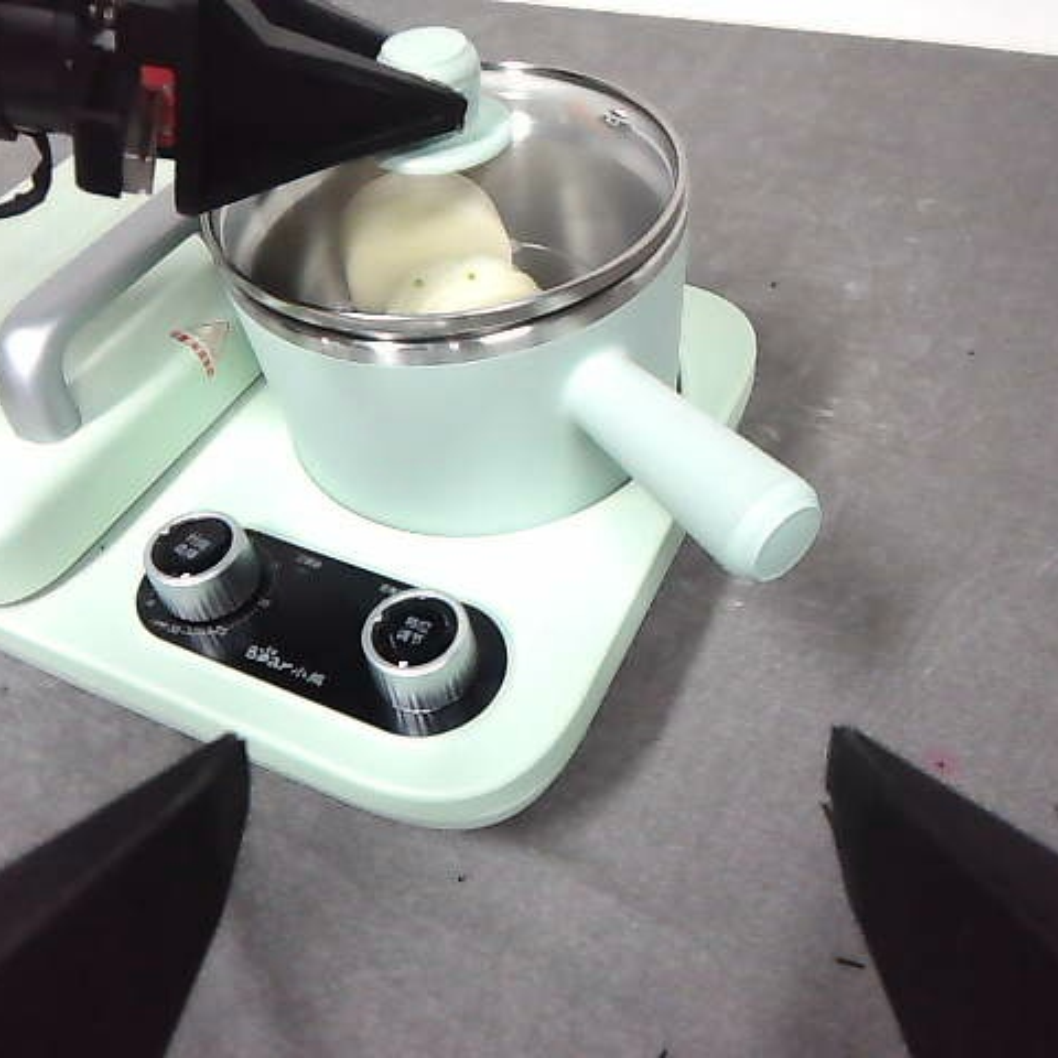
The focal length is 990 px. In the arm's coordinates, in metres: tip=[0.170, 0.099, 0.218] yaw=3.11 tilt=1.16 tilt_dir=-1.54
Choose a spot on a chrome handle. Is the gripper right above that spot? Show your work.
Chrome handle: pixel (34, 395)
Going straight down, the gripper lands: below the image
Offset right in the image ≈ -0.180 m
Offset up in the image ≈ 0.200 m
Image right, in the arm's axes = (cos(yaw), sin(yaw)) = (cos(3.11), sin(3.11)) = (-1.000, 0.032)
Image up, in the arm's axes = (-sin(yaw), cos(yaw)) = (-0.032, -1.000)
Move = offset right × image right + offset up × image up = -0.180 × (-1.000, 0.032) + 0.200 × (-0.032, -1.000) = (0.174, -0.206) m
Target = tip + move = (0.170, 0.099) + (0.174, -0.206) = (0.344, -0.107) m
Distance to move = √(0.174² + (-0.206)²) = 0.270 m
Lined up (within 0.02 m)? 0.270 ≥ 0.02, so no
